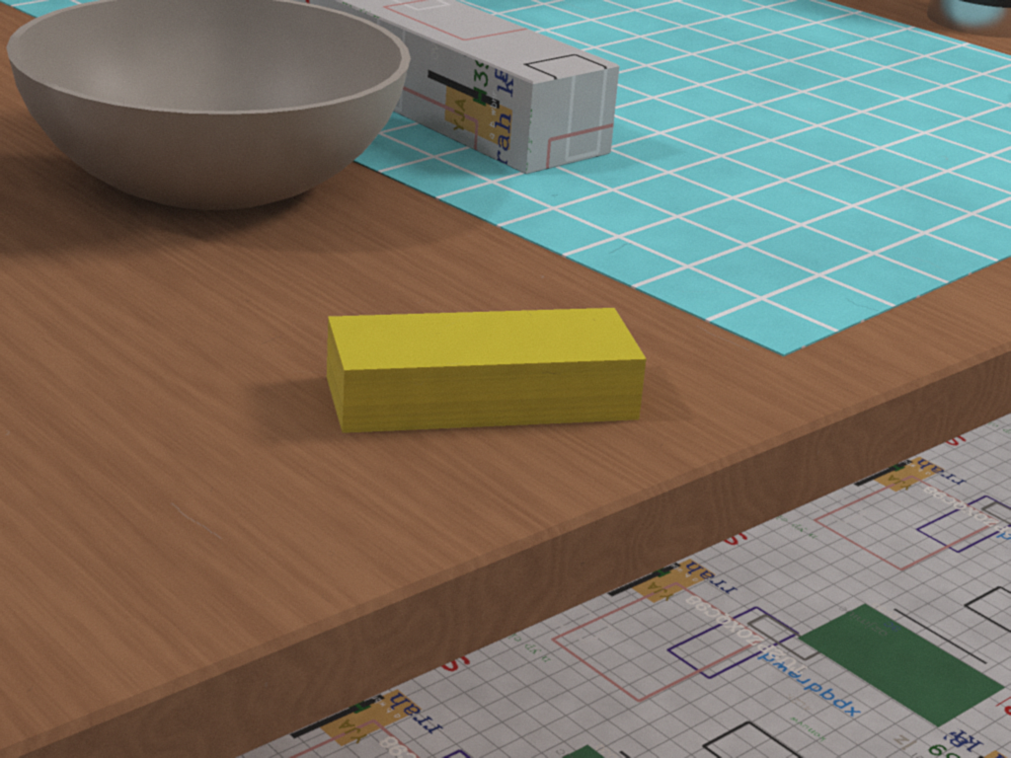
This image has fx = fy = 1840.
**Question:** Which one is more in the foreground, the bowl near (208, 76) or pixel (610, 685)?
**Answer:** the bowl near (208, 76)

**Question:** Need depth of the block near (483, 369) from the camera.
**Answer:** 50.6 cm

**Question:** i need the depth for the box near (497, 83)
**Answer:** 68.9 cm

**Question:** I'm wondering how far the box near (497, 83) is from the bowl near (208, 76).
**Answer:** 11.2 cm

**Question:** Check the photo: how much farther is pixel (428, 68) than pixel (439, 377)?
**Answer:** 21.4 cm

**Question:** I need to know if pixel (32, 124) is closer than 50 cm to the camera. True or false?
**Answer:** false

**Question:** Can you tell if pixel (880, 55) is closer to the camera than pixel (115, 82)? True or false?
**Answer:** false

